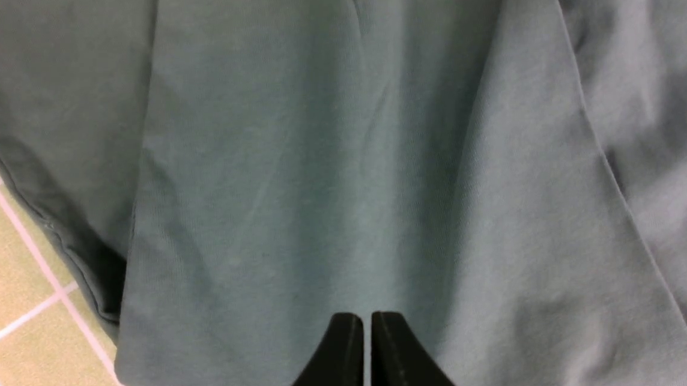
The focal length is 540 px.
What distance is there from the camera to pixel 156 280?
0.19 meters

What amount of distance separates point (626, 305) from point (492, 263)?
5.2 cm

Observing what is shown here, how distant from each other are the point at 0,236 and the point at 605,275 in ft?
0.73

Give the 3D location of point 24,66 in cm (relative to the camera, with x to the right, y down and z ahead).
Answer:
(-11.5, -4.5, 20.0)

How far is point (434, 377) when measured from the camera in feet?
0.28

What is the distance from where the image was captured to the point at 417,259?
0.665 feet

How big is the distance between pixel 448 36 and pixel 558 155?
0.06 meters

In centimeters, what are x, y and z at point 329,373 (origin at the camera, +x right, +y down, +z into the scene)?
(-0.2, 2.9, 8.8)

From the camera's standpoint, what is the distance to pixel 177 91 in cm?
19.7

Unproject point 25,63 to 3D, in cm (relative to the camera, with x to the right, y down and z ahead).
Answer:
(-11.4, -4.6, 20.0)

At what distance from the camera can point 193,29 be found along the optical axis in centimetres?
19.9

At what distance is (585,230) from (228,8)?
0.511 feet

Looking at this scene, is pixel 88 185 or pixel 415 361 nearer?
pixel 415 361

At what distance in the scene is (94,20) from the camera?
0.663ft

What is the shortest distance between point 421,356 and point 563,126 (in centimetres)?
14.6

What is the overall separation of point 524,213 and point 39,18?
0.630ft

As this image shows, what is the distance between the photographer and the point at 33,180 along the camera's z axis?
19.5 cm

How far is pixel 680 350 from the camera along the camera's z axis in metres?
0.20

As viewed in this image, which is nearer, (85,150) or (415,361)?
(415,361)

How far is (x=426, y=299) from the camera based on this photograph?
0.661 ft

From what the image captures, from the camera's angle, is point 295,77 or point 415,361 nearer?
point 415,361
